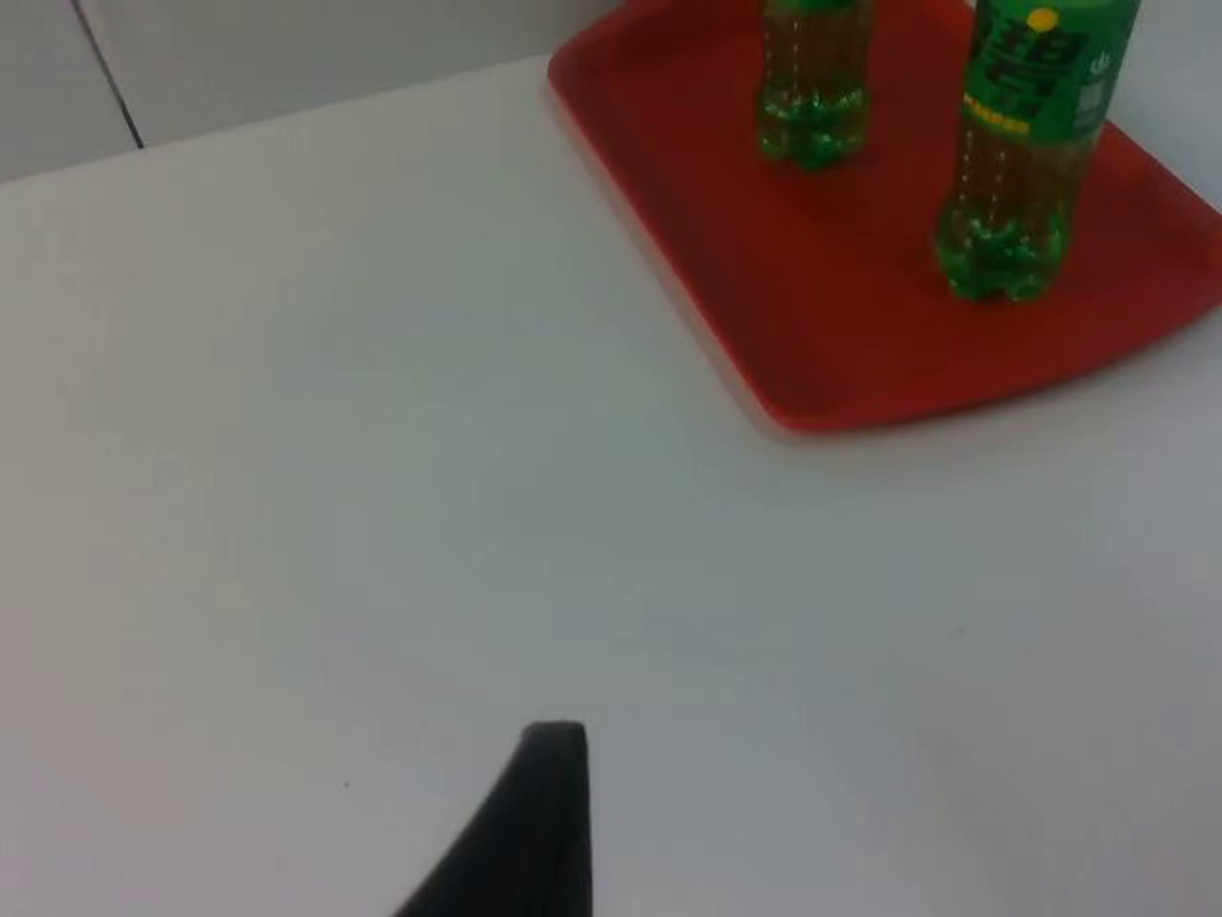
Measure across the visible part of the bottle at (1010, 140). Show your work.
True size ≈ 5.6 cm
Opposite edges: (960, 132), (1090, 155)
Apparent size = √((1090 - 960)² + (155 - 132)²) = 132 px
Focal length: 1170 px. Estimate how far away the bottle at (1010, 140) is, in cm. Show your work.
Depth = focal length × true size / apparent size = 1170 × 5.6 / 132 = 49.6 cm
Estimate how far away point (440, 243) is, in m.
0.634
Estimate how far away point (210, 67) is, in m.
0.689
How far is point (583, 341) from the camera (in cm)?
57.8
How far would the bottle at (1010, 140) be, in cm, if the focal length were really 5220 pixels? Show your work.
Depth = focal length × true size / apparent size = 5220 × 5.6 / 132 = 221.5 cm
